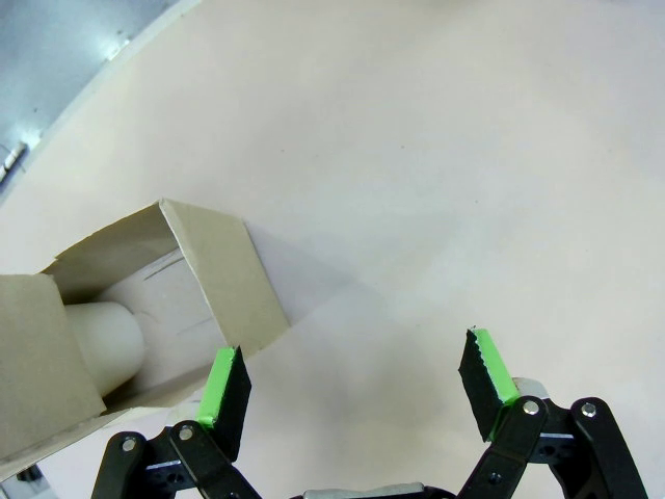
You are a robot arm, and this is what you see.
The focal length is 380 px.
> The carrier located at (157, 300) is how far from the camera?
Looks like 25.8 cm.
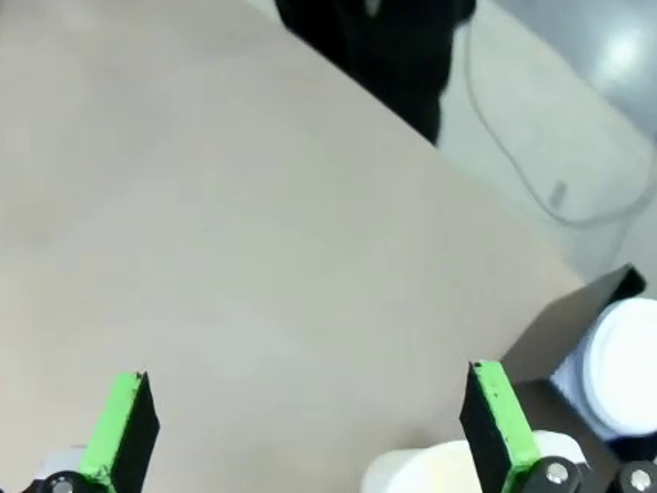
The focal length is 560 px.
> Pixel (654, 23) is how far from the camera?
Looks like 182.5 cm.
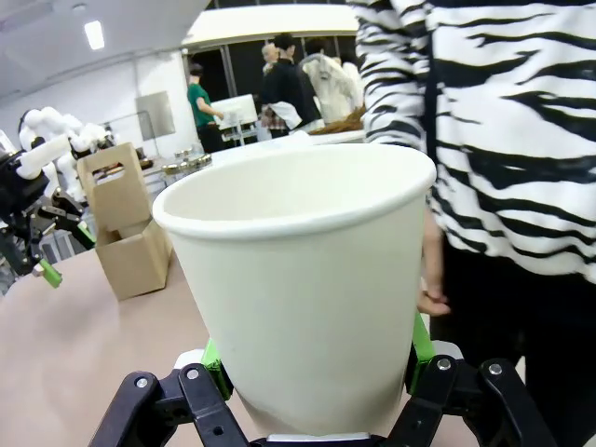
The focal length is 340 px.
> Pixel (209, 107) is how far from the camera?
Looks like 399.7 cm.
